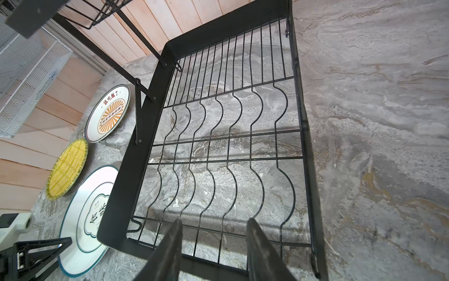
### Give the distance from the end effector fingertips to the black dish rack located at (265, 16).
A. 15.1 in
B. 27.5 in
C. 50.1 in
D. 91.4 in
A.

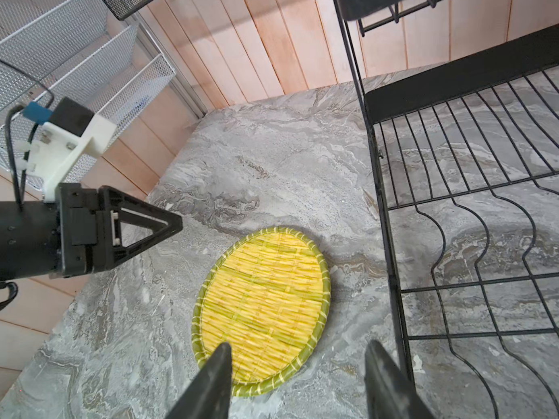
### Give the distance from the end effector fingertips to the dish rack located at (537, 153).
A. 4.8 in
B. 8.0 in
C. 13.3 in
C.

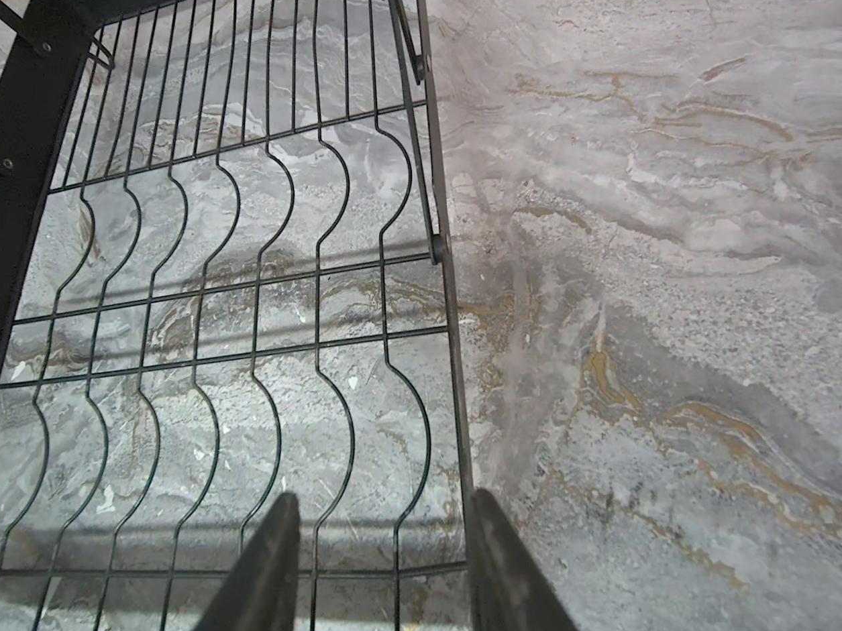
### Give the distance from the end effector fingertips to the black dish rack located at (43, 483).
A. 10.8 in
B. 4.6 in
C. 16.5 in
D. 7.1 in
A.

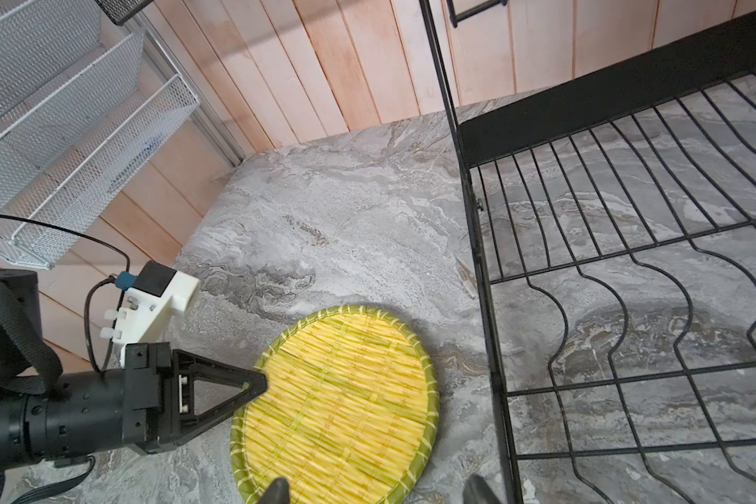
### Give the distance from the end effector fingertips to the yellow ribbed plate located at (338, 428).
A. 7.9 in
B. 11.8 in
A.

